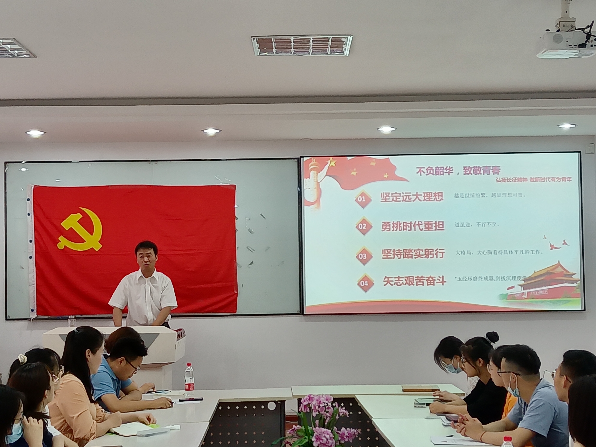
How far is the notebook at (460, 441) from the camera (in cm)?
567.8
